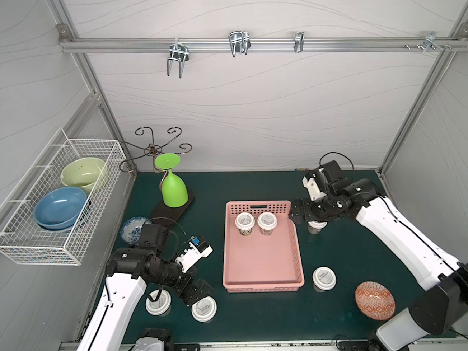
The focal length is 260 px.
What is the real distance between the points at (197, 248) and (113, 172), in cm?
34.6
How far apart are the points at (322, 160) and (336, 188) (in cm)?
7.5
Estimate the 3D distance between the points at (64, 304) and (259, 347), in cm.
59.9
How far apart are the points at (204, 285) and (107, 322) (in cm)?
23.8
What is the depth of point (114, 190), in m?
0.755
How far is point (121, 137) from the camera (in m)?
1.099
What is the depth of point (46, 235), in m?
0.654
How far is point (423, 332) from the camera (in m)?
0.488
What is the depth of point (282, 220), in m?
1.055
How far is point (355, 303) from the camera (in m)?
0.810
